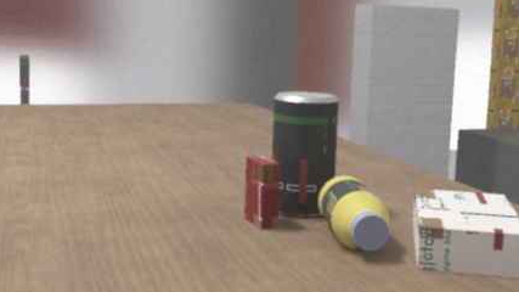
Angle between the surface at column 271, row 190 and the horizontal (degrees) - 90°
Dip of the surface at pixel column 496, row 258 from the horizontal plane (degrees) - 90°
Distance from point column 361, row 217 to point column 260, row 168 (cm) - 12 centimetres
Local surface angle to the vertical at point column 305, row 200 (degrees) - 0°
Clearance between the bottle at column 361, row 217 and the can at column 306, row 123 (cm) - 2 centimetres
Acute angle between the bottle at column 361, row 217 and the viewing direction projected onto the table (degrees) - 6°
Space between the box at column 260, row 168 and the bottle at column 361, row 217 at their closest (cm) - 4 centimetres
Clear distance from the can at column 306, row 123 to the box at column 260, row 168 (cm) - 2 centimetres
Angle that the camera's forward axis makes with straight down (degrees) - 80°
